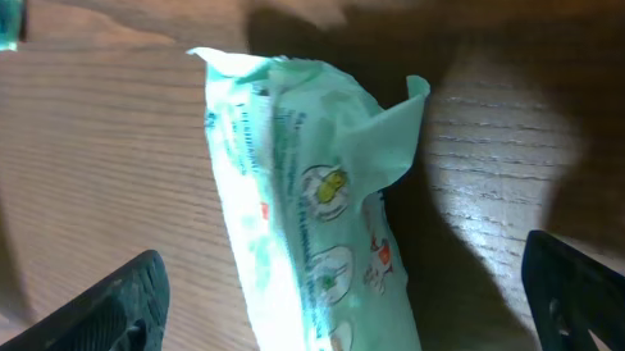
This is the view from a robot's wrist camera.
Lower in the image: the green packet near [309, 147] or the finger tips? the finger tips
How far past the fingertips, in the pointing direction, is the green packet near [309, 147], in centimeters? roughly 0.5 cm
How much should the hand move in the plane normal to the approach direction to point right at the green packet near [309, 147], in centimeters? left: 0.5 cm, up: 3.1 cm
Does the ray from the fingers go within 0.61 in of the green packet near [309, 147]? no
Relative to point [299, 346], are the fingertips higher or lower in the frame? higher
